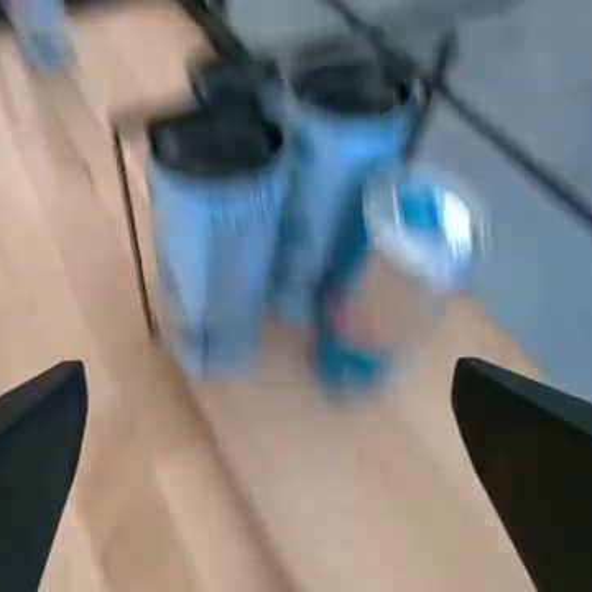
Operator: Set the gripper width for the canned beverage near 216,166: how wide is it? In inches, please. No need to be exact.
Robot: 2 in
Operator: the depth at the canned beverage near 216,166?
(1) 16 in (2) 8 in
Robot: (2)
